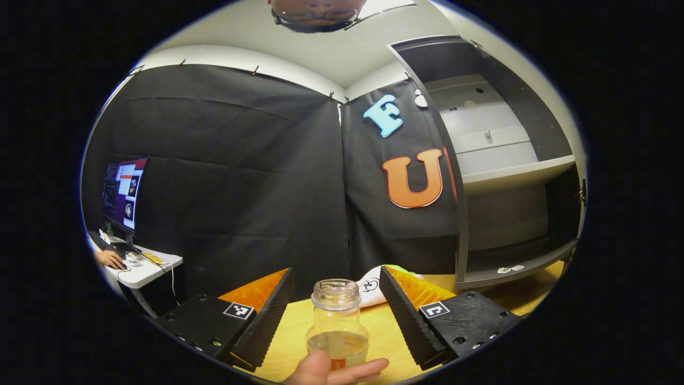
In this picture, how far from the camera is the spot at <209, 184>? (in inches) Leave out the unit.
21.8
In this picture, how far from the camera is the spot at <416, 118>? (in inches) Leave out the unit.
30.6
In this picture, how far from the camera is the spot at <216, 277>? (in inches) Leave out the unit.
18.7
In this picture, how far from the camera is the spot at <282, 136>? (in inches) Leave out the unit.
32.4
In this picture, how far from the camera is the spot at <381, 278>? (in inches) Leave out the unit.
5.4
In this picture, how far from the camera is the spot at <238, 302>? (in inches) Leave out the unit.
2.7
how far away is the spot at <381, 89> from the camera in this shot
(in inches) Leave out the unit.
37.6
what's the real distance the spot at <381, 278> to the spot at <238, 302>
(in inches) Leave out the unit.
4.9
